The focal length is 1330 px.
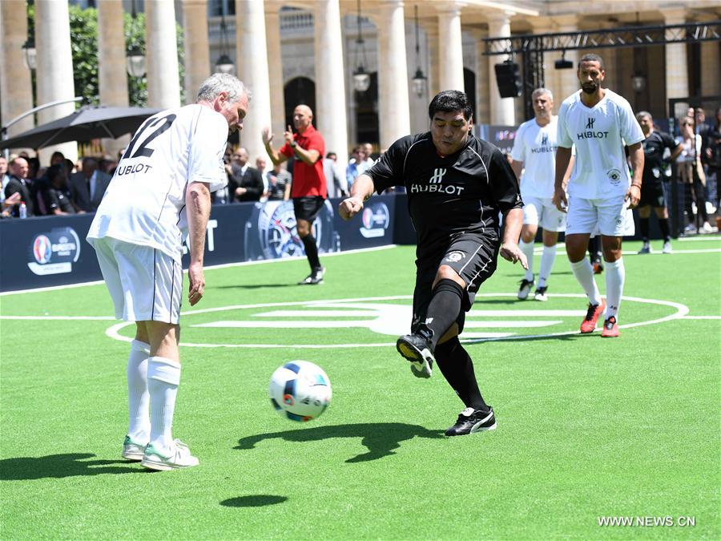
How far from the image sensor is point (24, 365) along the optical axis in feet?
34.8

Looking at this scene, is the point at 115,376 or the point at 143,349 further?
the point at 115,376

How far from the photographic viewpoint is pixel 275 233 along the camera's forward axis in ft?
74.8

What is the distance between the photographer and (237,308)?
14.5m

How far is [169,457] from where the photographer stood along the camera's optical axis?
644 cm

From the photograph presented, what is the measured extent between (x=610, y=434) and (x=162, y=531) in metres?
2.60

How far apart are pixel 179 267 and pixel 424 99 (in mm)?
49058

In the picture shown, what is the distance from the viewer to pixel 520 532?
198 inches

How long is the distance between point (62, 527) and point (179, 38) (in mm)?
57439

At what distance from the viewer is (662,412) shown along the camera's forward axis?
24.4ft

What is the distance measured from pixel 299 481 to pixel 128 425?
1864 millimetres

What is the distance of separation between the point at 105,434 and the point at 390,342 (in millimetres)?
3858

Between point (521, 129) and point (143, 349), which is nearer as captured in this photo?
point (143, 349)

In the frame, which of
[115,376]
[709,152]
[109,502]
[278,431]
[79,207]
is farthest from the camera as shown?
[709,152]

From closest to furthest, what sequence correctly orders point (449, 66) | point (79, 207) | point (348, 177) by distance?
point (79, 207) < point (348, 177) < point (449, 66)

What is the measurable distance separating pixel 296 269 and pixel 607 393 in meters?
12.5

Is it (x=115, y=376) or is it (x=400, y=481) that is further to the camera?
(x=115, y=376)

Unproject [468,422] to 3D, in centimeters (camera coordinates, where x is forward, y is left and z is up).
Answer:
(705, -57, -81)

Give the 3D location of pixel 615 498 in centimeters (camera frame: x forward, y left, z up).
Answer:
(548, -105, -94)

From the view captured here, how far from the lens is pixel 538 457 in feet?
20.9

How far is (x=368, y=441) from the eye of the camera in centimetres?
696

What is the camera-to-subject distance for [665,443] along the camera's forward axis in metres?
6.58

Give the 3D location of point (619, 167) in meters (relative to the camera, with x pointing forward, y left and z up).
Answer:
(10.70, -2.09, 0.83)
